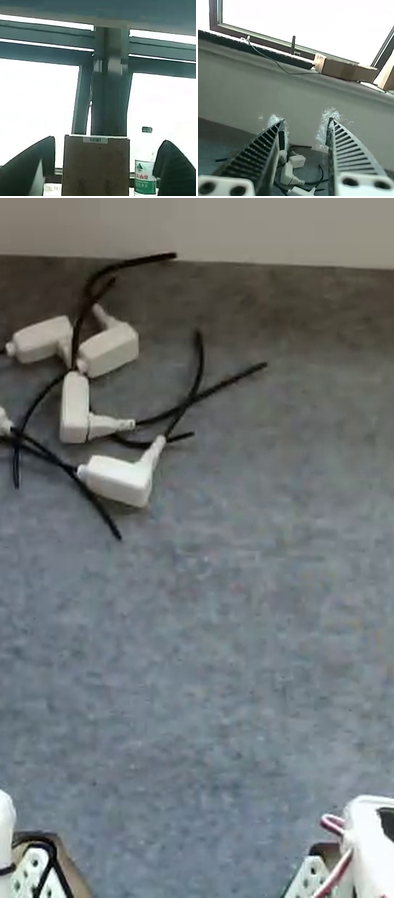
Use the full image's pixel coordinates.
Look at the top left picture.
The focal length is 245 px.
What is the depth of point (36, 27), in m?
0.766
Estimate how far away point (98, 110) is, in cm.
75.0
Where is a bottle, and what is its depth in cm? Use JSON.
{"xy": [143, 169], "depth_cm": 67.4}
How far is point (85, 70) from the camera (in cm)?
82.9
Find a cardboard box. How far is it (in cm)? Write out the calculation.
Pixel: (94, 171)
Edges: (62, 171), (129, 173)
Apparent size = √((129 - 62)² + (173 - 171)²) = 67 px
Physical size ≈ 17.2 cm
Depth = focal length · physical size / apparent size = 245 · 17.2 / 67 = 62.9 cm
